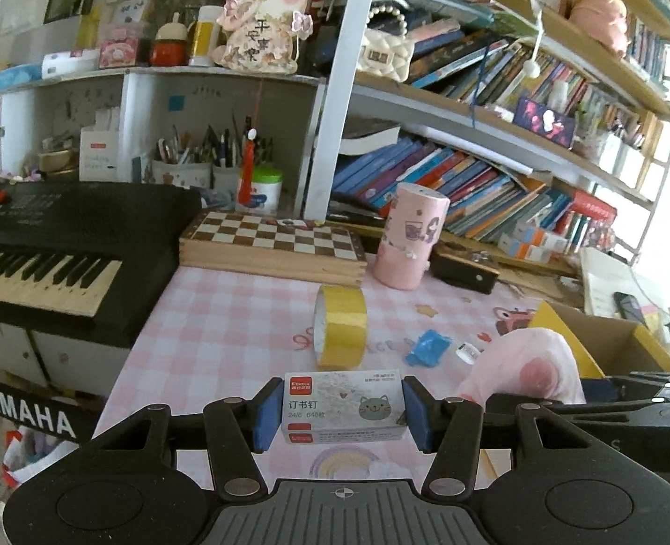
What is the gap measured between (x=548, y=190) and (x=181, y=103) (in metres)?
0.982

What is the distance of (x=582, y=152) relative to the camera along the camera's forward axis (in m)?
0.637

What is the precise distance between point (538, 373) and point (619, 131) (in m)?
0.868

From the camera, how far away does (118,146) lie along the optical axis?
0.599 meters

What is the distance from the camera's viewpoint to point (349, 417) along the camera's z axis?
0.127 meters

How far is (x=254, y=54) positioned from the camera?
0.486 m

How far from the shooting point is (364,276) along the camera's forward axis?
58.7cm

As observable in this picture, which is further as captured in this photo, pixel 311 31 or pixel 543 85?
pixel 543 85

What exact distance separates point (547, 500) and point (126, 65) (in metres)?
0.806

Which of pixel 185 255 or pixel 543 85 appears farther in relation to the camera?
pixel 543 85

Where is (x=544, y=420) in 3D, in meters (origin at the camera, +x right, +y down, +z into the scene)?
(0.058, 0.040, 0.078)

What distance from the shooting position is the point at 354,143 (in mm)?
629

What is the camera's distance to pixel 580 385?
6.67 inches

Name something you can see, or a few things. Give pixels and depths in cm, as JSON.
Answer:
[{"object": "tabletop", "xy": [214, 314], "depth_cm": 41.9}, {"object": "yellow tape roll", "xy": [341, 326], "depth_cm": 33.8}, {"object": "blue scrap", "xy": [428, 348], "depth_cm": 40.4}]

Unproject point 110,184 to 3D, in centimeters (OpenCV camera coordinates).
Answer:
(-44.9, -18.3, 58.3)

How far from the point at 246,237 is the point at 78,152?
56.8 centimetres

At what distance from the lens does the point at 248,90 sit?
77.3 cm
